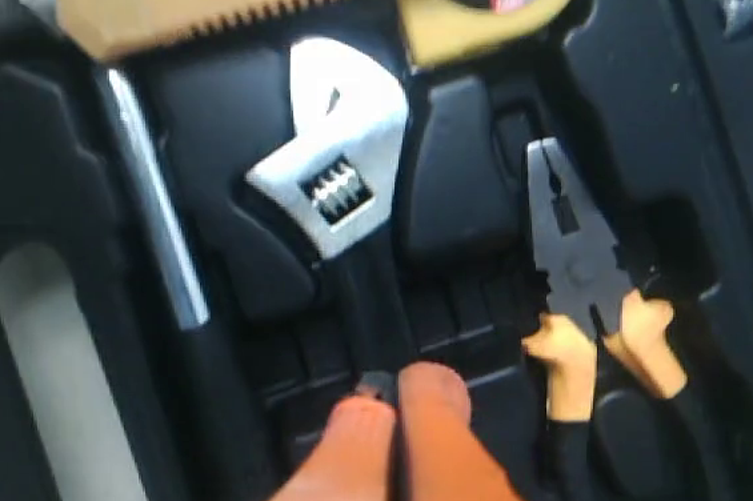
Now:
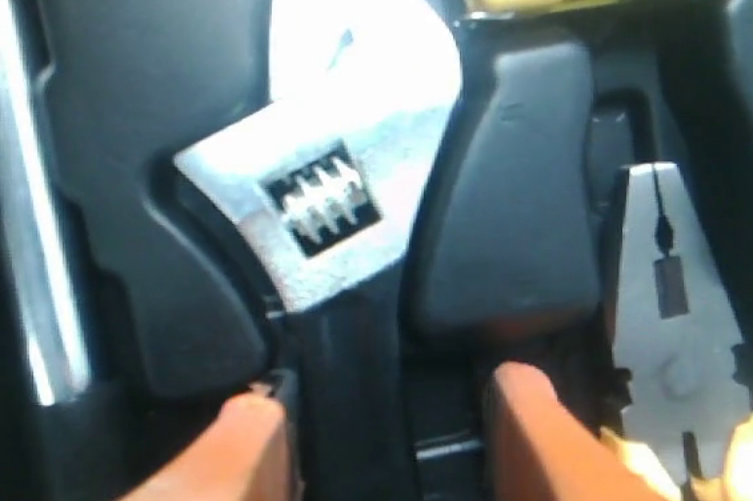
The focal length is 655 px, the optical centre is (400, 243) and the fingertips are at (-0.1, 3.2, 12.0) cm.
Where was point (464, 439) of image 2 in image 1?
[451, 335]
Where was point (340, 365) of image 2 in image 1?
[361, 290]
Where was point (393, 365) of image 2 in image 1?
[394, 287]
